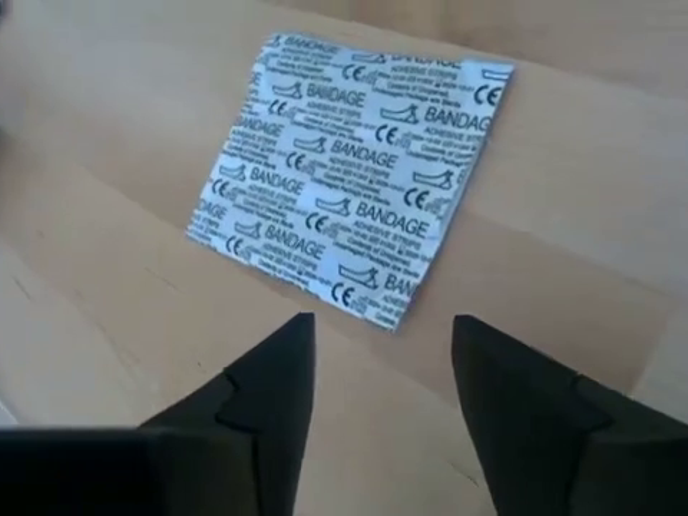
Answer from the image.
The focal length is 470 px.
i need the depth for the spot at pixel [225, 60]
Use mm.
Roughly 183 mm from the viewpoint.
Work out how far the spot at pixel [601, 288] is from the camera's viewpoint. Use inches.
Approximately 4 in.
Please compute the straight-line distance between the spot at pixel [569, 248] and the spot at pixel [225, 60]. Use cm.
roughly 14 cm
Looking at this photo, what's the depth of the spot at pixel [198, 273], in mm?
Close to 161 mm.
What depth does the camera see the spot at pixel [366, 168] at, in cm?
Looks like 14 cm.
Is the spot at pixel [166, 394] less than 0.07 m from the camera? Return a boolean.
false
